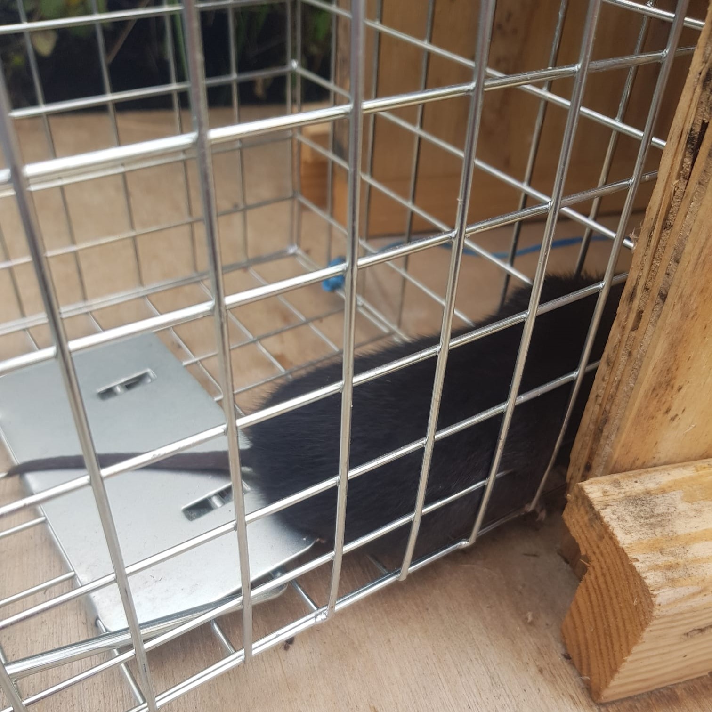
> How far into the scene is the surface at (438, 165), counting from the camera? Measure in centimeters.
62.2
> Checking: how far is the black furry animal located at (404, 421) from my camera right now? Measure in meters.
0.428
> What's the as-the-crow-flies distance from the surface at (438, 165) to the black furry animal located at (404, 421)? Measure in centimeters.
24.1
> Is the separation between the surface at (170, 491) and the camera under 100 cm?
Yes.
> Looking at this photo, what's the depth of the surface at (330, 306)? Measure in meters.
0.605
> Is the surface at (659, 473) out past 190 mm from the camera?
Yes.
